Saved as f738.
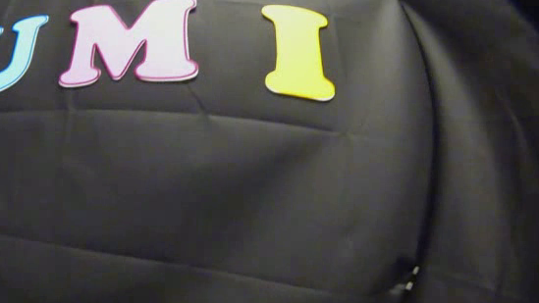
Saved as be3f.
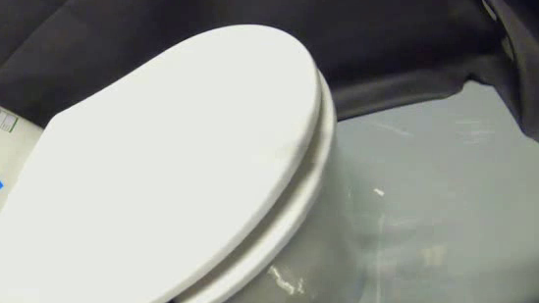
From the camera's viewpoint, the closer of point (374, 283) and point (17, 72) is point (374, 283).
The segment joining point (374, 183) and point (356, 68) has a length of 0.264 meters.
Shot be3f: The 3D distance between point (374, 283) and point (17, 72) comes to 0.897 meters.
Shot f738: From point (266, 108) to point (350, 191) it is 0.266 meters.
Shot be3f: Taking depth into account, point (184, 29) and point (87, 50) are 0.215 meters apart.
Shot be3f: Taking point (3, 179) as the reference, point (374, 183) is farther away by 0.205 meters.
